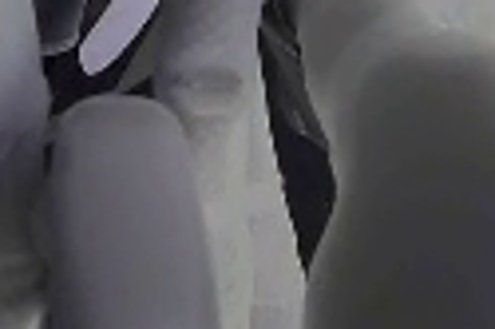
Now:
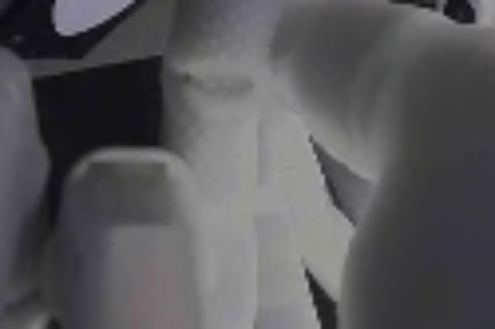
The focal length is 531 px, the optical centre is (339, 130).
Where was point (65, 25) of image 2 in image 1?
[92, 65]
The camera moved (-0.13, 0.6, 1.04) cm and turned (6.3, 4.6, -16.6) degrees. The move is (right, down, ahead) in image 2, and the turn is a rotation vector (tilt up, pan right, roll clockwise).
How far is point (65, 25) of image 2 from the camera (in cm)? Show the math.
In image 1: (92, 65)
Lens distortion: too large to triangulate
Estimated depth ≈ 35.9 cm
